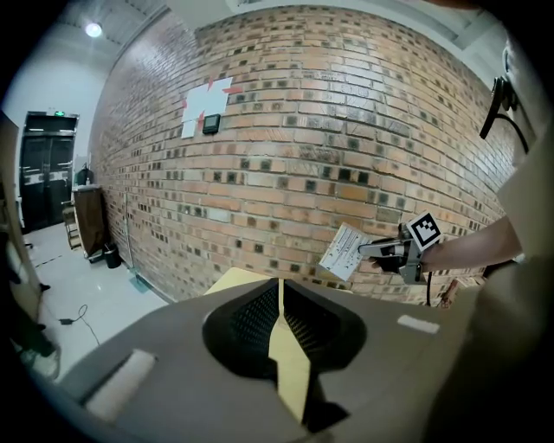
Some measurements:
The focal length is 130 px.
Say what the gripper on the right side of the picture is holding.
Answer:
a white sheet or card
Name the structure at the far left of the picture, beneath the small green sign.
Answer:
a dark door
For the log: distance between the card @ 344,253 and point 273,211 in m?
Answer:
Roughly 0.312m.
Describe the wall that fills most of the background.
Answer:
a brick wall
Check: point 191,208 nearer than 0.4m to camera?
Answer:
No.
